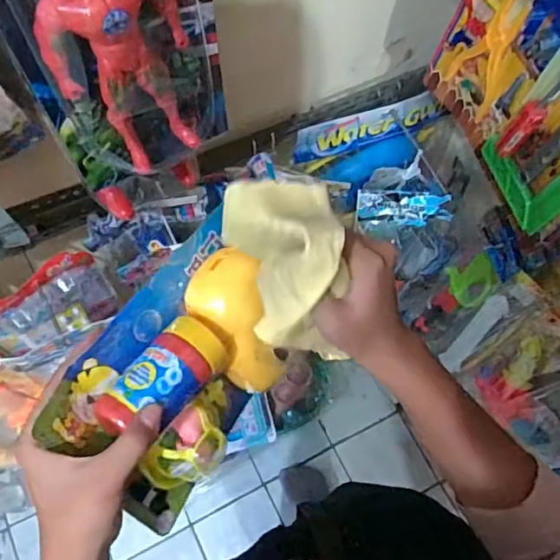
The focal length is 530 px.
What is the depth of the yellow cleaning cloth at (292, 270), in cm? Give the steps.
Edges: (284, 180), (284, 349)
Actual size ≈ 11.1 cm
Size in pixels = 349 − 180 = 169 px
Depth = focal length × actual size ÷ size in pixels = 530 × 11.1 ÷ 169 = 34.8 cm
